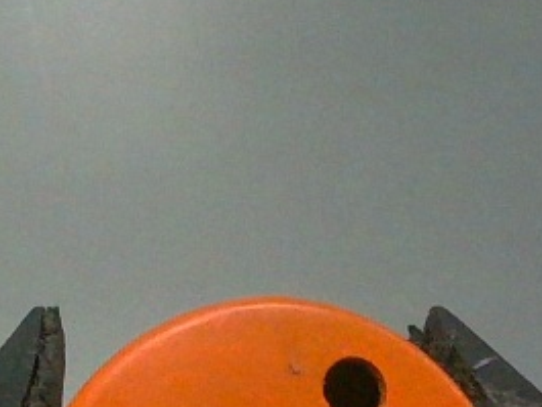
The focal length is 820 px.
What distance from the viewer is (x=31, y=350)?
77mm

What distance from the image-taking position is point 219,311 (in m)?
0.080

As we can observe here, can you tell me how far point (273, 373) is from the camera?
0.078 m

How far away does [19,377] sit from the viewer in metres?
0.071

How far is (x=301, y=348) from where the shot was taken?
79mm

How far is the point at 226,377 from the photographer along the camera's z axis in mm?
77
